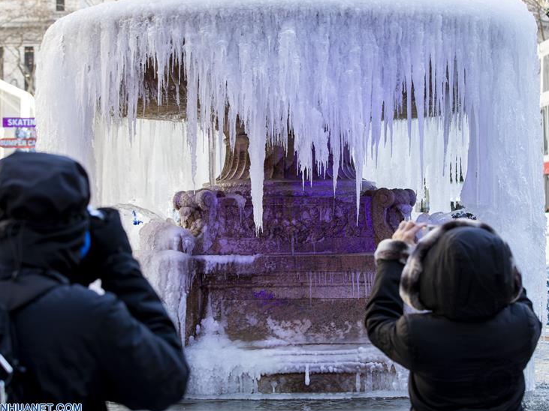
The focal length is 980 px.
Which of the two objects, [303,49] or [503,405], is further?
[303,49]

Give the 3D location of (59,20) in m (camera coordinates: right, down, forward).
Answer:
(-1.49, -1.28, 6.72)

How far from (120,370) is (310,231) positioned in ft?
17.8

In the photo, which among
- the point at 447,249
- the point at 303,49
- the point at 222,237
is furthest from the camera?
the point at 222,237

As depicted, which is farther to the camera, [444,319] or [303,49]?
[303,49]

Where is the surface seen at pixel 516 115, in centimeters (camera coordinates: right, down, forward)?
(158, -59, 640)

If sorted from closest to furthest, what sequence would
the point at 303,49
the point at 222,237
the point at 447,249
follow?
the point at 447,249 → the point at 303,49 → the point at 222,237

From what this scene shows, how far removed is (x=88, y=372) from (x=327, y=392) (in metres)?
4.59

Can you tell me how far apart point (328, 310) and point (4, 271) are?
5.14m

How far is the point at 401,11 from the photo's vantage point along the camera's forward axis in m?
6.15

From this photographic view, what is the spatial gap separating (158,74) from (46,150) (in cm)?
118

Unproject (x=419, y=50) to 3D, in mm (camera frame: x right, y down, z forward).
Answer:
(922, -986, 6202)

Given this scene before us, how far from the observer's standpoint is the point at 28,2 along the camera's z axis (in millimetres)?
44946

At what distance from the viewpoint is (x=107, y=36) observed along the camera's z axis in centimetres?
641

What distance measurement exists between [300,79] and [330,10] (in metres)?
0.47

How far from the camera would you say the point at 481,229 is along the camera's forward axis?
8.11ft

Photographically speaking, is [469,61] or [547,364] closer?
[469,61]

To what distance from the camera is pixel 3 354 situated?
5.94ft

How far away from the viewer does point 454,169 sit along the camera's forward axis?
350 inches

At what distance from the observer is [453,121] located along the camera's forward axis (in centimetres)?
837

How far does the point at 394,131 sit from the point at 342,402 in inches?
192

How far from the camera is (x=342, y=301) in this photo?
22.7 feet

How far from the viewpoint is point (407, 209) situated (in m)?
7.31
